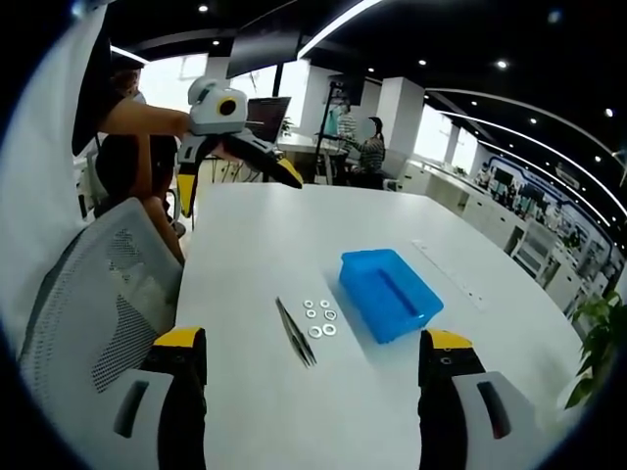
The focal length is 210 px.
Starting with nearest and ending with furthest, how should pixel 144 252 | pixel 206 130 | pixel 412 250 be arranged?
pixel 206 130
pixel 144 252
pixel 412 250

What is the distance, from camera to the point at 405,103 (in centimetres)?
319.1

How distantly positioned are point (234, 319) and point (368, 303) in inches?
7.71

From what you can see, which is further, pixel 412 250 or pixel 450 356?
pixel 412 250

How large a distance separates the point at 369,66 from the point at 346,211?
4.296 metres

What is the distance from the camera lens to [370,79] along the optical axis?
3.536 metres

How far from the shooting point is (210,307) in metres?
0.266

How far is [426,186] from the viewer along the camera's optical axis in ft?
8.928

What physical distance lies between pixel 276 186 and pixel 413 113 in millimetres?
4178

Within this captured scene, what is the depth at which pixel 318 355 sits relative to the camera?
23.8 centimetres

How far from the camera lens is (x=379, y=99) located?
3.606m

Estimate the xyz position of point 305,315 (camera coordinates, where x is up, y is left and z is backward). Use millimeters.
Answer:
(-115, 14, -293)

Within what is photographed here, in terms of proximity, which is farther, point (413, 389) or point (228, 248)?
point (228, 248)

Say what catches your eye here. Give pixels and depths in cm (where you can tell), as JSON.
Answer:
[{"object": "washers", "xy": [331, 314], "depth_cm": 30.3}, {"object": "grey mesh chair", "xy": [109, 295]}]

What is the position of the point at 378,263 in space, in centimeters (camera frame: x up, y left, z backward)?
(-5.0, -12.9, -40.2)

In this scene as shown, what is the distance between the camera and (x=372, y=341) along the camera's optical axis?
268mm

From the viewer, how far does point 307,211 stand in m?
0.605

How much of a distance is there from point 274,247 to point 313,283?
4.90 inches
